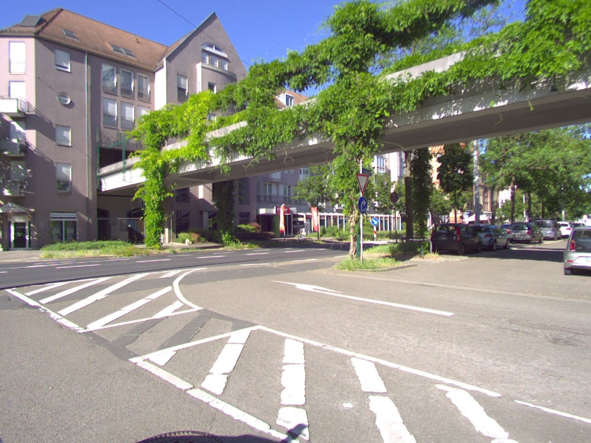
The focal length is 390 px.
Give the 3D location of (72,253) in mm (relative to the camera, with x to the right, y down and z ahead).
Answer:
(-11579, 1642, 19267)

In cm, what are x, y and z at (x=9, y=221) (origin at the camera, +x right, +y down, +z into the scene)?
(-2065, -1, 2656)

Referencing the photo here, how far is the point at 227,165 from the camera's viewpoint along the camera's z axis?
1977 cm

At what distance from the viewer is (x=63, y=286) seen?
915 centimetres

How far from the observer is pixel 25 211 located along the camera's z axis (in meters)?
25.8

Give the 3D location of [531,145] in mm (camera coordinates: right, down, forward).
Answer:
(22067, -6921, 37709)

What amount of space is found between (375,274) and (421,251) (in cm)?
675

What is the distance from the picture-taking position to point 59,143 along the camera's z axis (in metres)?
28.1

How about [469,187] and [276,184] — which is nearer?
[469,187]

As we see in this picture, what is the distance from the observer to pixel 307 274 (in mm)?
12682

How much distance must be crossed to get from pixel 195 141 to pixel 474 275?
14720 mm

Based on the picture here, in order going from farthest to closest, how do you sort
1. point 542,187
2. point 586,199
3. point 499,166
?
point 586,199, point 542,187, point 499,166

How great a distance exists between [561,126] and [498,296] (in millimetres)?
8526

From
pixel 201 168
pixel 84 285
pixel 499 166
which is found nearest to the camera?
pixel 84 285

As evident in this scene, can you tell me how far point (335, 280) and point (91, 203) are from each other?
25843 millimetres

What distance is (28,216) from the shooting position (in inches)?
1037

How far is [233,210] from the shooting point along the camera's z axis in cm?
2757

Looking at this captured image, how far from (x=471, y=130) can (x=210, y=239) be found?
21.9 metres

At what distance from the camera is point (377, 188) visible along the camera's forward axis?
13707mm

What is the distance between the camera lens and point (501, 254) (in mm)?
21221

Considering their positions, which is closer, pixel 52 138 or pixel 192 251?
pixel 192 251

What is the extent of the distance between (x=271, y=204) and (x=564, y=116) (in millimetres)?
33688

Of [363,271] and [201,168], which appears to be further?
[201,168]
